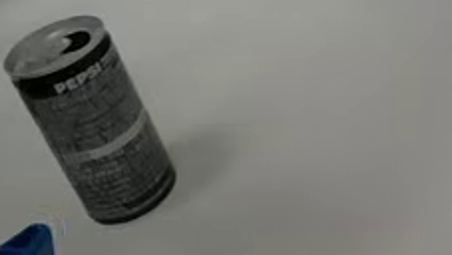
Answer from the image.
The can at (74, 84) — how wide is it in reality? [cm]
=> 5.0 centimeters, roughly.
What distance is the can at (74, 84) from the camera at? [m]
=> That's 0.373 meters.
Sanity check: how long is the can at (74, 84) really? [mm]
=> close to 110 millimeters
